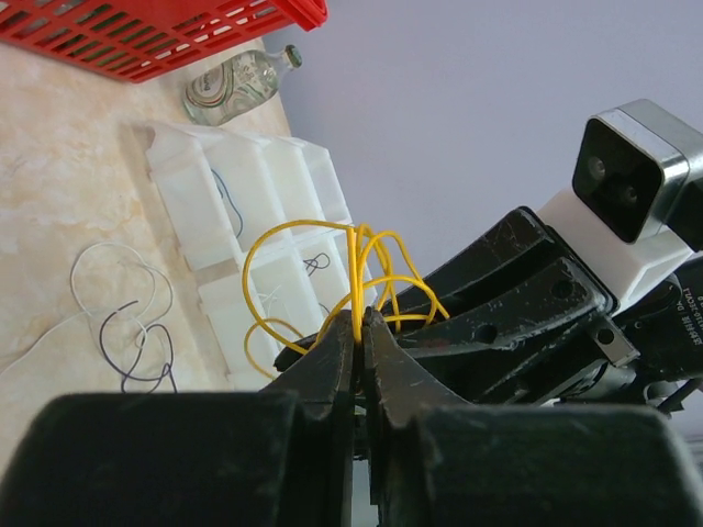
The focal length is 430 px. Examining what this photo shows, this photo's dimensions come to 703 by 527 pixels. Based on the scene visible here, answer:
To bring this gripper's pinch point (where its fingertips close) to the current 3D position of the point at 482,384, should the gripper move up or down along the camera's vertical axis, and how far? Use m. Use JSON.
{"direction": "down", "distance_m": 0.032}

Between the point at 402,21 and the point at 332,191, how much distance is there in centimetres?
36.3

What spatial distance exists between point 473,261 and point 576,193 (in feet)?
0.177

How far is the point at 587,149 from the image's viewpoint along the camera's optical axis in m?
0.173

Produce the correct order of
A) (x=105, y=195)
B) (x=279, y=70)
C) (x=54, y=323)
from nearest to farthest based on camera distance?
(x=54, y=323) < (x=105, y=195) < (x=279, y=70)

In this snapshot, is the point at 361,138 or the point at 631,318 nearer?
the point at 631,318

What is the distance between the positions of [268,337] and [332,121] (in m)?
0.569

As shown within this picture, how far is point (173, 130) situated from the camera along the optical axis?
1.514 ft

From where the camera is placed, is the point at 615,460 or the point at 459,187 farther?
the point at 459,187

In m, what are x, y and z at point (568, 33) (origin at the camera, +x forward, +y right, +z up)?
(0.727, 0.362, 0.396)

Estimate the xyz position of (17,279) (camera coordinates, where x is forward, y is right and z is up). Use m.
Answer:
(0.331, -0.265, -0.012)

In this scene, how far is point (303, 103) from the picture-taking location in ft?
2.994

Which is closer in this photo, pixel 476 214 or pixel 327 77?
pixel 476 214

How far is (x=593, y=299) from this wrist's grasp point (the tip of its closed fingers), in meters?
0.084

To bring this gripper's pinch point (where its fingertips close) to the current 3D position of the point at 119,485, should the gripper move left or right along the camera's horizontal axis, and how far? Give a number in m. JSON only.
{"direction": "left", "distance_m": 0.018}

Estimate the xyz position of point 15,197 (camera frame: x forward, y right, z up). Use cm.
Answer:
(34.7, -28.0, 5.5)

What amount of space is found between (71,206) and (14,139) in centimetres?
6.7

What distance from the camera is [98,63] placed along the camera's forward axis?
1.420 ft

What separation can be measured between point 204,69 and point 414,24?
0.416 metres

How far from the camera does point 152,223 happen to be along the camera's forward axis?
46.9cm

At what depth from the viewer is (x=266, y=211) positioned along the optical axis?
22.23 inches

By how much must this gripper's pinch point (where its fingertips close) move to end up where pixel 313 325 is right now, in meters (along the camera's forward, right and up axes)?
(0.429, -0.059, -0.063)

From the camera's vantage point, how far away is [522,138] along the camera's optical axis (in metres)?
0.772

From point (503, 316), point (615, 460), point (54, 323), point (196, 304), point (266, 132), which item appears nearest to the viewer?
point (615, 460)

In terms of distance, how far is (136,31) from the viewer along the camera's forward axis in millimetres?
392

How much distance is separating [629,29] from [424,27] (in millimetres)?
345

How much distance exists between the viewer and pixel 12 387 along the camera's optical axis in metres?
0.309
